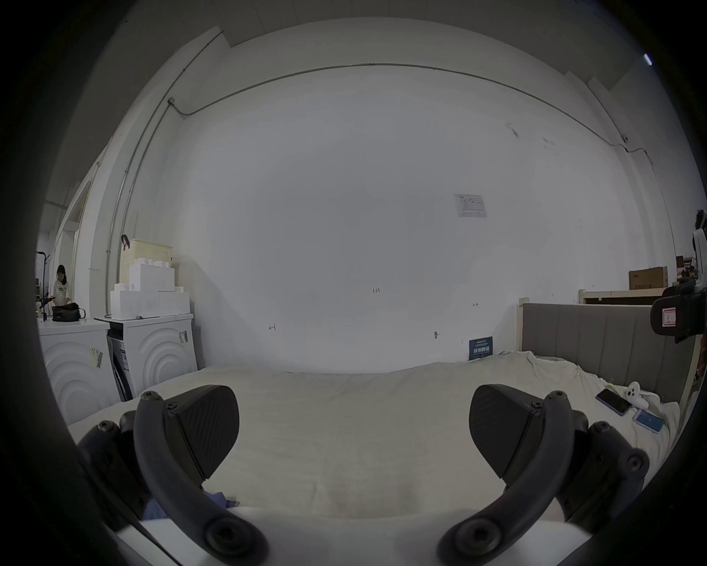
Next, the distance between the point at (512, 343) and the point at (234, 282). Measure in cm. roughly 190.5 cm
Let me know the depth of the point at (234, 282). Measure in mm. roughly 1250 mm
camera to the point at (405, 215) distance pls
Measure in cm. roughly 119.3 cm
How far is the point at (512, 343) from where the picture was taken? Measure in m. roughly 1.090 m
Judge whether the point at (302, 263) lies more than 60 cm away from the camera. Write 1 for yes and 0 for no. 1
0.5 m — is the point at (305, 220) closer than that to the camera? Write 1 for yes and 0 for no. 0
